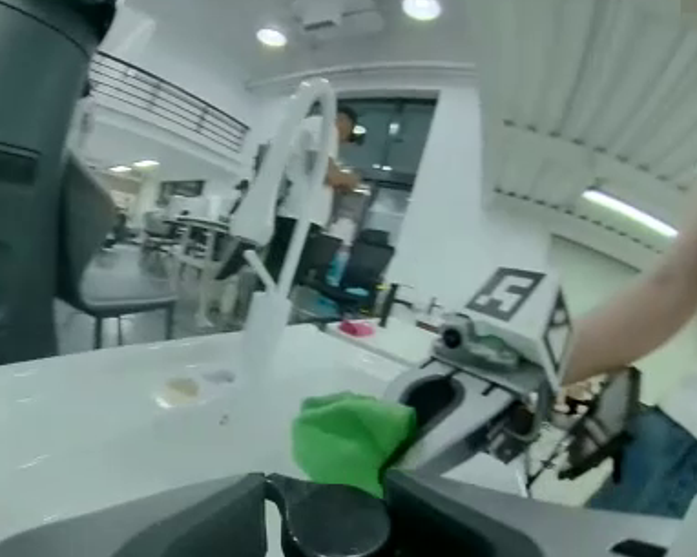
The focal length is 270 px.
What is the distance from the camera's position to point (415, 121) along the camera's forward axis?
5.179 meters

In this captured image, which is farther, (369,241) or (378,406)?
(369,241)

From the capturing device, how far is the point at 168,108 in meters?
4.484

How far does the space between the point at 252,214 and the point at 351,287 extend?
2.591 meters

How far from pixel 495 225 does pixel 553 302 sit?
449.4 centimetres

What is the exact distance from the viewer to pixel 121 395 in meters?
0.201

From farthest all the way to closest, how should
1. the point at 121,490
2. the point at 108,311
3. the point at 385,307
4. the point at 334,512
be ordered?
the point at 385,307 > the point at 108,311 > the point at 121,490 > the point at 334,512

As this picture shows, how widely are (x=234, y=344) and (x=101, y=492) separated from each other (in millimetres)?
296

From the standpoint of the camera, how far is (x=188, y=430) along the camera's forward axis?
0.212m

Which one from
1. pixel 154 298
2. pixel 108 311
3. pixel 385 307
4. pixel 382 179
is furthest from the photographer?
pixel 382 179

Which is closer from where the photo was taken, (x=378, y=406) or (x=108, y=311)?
(x=378, y=406)

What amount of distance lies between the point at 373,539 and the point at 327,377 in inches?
15.35

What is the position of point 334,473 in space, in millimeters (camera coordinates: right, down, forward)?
(-7, 124, 147)

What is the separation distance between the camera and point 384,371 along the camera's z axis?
53.3 centimetres

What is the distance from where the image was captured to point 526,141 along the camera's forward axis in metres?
2.706

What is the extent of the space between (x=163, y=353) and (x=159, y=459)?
16.3 cm

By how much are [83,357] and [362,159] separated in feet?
19.634

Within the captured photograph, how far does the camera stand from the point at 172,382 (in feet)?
0.864

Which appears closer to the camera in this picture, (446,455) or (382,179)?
(446,455)

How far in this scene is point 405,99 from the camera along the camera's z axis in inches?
206.60

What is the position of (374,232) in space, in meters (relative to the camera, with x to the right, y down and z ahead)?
(0.277, -0.482, 2.946)

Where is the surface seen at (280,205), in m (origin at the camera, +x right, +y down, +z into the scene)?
(-0.351, -0.390, 1.435)

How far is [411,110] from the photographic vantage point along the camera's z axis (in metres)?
5.223
